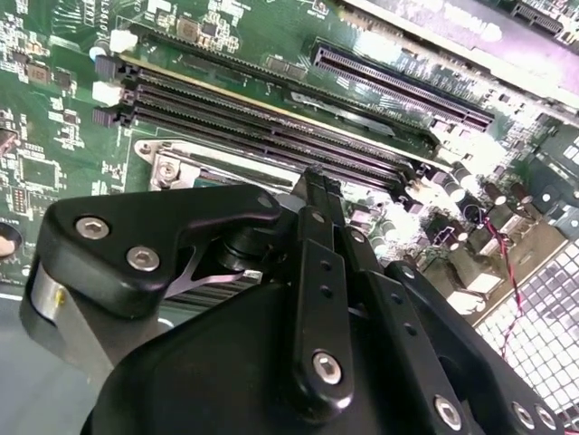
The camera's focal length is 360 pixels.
how far away is point <303, 118> from point <517, 76>
Answer in centimetres. Tell me briefly.
6.7 cm
Estimate the true distance between point <424, 22> and point <308, 240>. Answer in centimetres. Tell me briefly.
Best guess: 5.9 cm.
Need depth of point <303, 118> from the camera. Answer in centimetres. Tell me briefly.
Point <303, 118> sits about 13.1 cm away.
Let me know the depth of point <424, 22>. Answer in centimetres. Tell me briefly.
About 8.0 cm.
Looking at this photo, what's the depth of point <25, 106>, in centimetres? Tell me briefly.
That's 15.1 cm.
Of the two, point <289, 221> and point <517, 76>, which one is farther back? Tell me briefly.
That's point <289, 221>.
